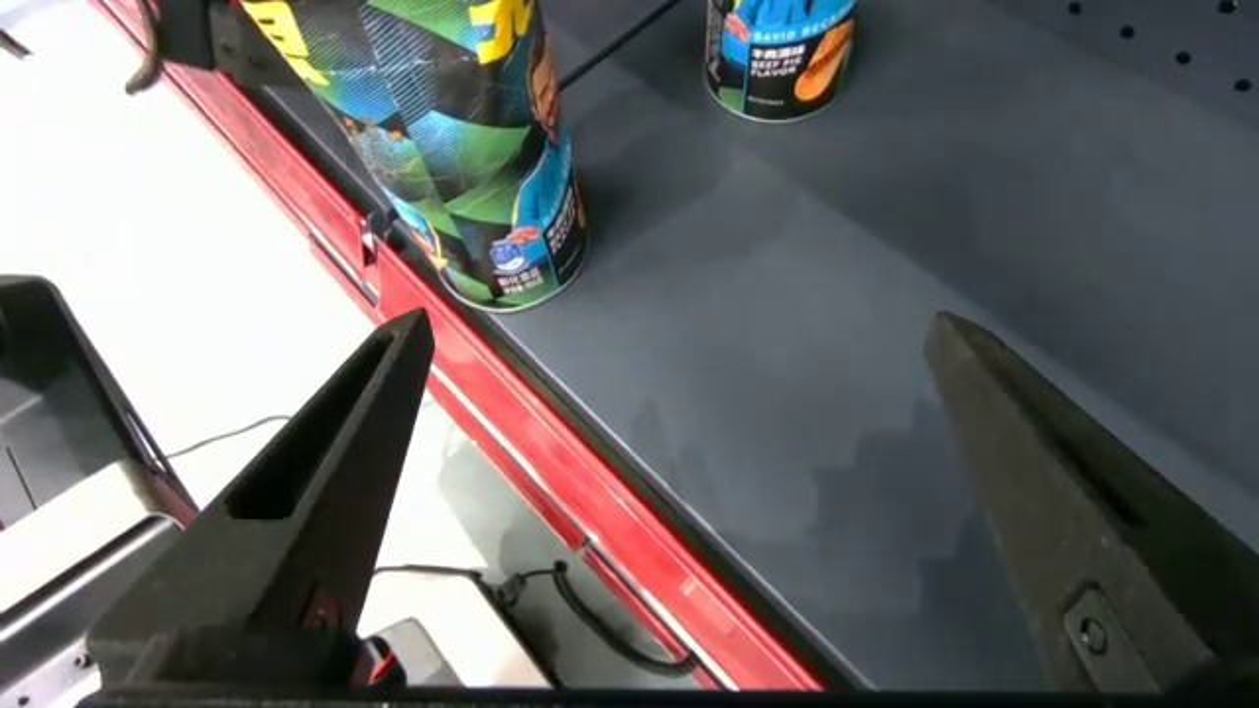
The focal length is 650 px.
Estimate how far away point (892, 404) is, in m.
0.23
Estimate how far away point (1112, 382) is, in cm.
23.1
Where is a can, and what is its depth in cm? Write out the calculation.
Location: (779, 40)
Endpoints: (707, 60), (848, 60)
Span in pixels = 848 - 707 = 141 px
Physical span ≈ 6.0 cm
Depth = focal length × physical span / span in pixels = 650 × 6.0 / 141 = 27.7 cm
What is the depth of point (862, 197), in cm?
27.1
